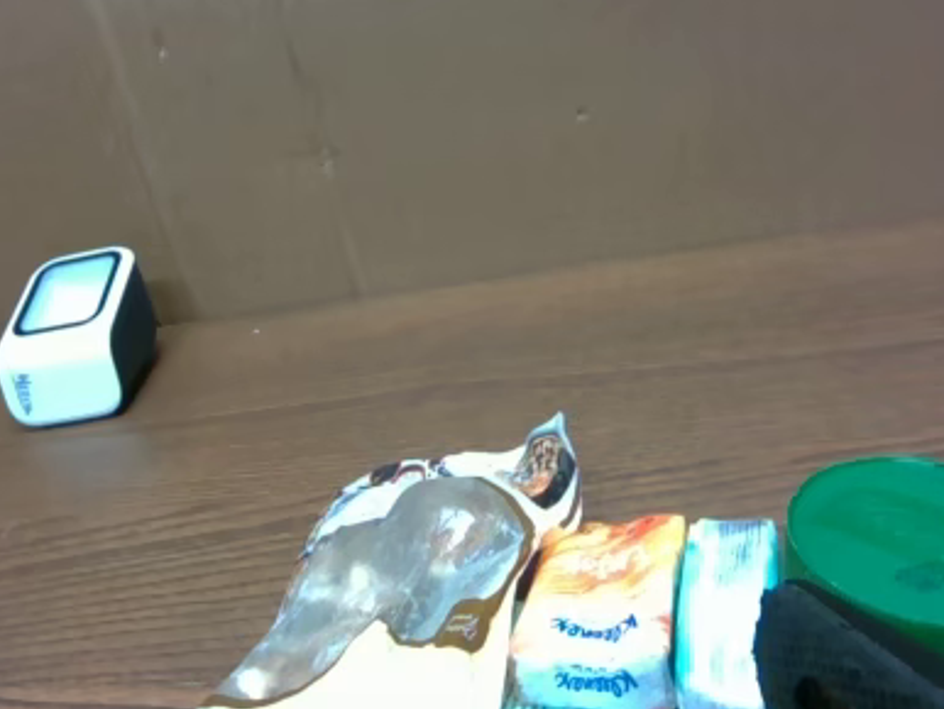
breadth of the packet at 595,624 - 4.7 cm
